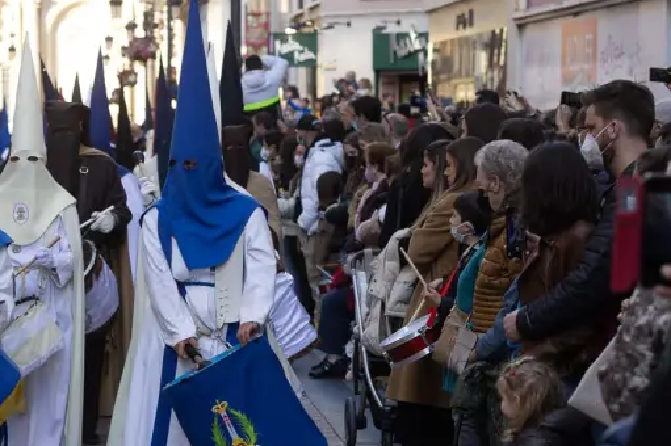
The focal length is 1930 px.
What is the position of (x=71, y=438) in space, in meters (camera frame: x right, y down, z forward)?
(-1.43, 1.17, 10.35)

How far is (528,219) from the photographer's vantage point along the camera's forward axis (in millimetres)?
6716

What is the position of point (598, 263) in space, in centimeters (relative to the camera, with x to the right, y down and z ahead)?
(87, 13, 646)

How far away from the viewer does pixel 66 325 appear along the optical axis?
10.5 m

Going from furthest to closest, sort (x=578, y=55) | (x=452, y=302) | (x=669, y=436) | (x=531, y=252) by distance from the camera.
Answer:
1. (x=578, y=55)
2. (x=452, y=302)
3. (x=531, y=252)
4. (x=669, y=436)

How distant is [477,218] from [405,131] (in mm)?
6036

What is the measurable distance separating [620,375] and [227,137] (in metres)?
5.62

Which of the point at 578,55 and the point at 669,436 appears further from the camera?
the point at 578,55

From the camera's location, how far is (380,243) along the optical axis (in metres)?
11.5

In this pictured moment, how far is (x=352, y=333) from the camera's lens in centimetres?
1285

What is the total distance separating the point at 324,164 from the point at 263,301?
7.36 meters

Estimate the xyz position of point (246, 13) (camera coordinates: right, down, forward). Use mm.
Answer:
(-2009, -4702, 43441)

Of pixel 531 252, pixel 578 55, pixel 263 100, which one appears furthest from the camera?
pixel 578 55

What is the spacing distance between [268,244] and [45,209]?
1942 mm

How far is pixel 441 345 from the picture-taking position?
28.4 ft

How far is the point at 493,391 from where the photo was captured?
8.11 metres

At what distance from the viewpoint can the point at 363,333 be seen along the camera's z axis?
10254mm

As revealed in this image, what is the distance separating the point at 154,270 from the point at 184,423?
74 cm

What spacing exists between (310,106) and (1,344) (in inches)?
780

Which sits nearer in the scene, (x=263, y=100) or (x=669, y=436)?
(x=669, y=436)

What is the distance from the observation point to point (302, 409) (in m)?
7.77

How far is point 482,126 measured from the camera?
990 cm
